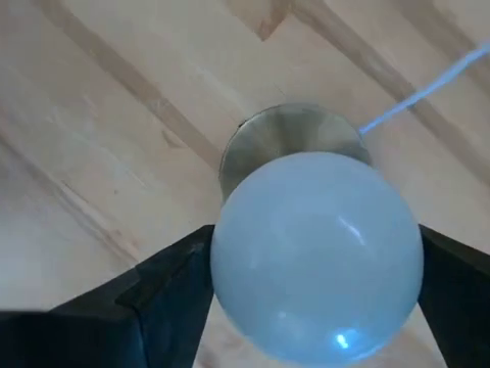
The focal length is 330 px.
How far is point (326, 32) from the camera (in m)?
0.210
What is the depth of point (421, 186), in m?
0.221
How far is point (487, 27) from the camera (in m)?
0.198
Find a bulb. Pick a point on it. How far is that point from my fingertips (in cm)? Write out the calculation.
Where the fingertips would meet: pixel (315, 240), depth ~ 10.9 cm
Bulb: pixel (316, 246), depth ~ 8.1 cm
Ahead = object depth - fingertip depth = 8.1 - 10.9 = -2.8 cm
Right of the fingertips ~ -0.2 cm
Down from the fingertips ~ -0.3 cm
Straight-line distance = sqrt(ahead**2 + right**2 + down**2) = sqrt((-2.8)**2 + (-0.2)**2 + (-0.3)**2) = 2.8 cm
